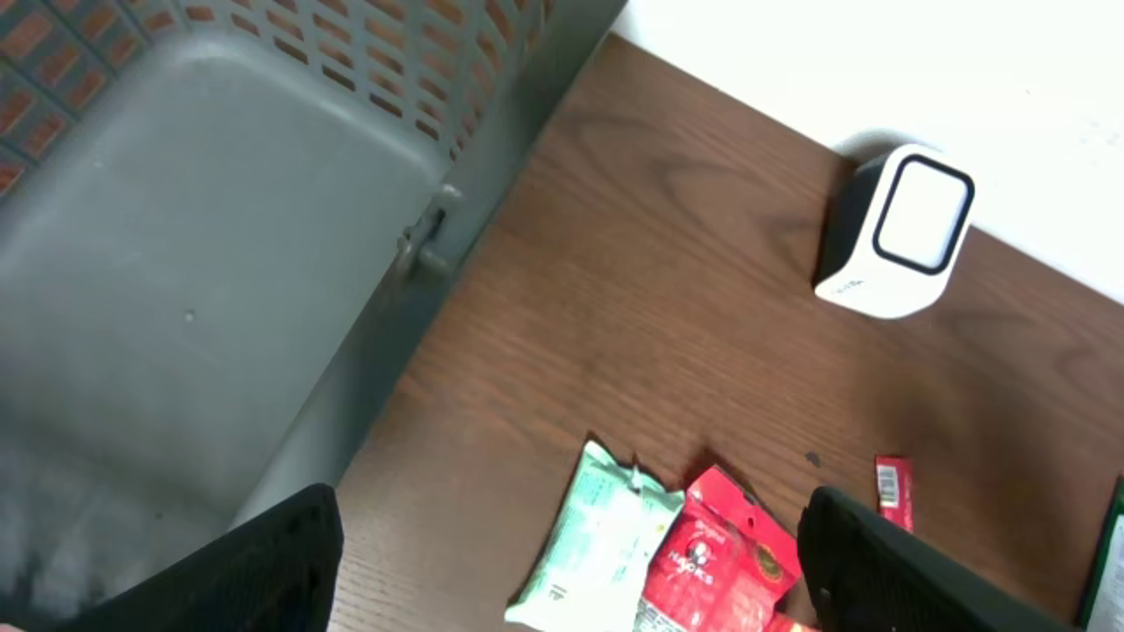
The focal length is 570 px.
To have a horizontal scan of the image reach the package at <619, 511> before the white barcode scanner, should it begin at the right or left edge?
Left

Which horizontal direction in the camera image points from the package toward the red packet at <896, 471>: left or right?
Right

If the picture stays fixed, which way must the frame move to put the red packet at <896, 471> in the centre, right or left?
Right

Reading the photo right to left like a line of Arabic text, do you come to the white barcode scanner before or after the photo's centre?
Before

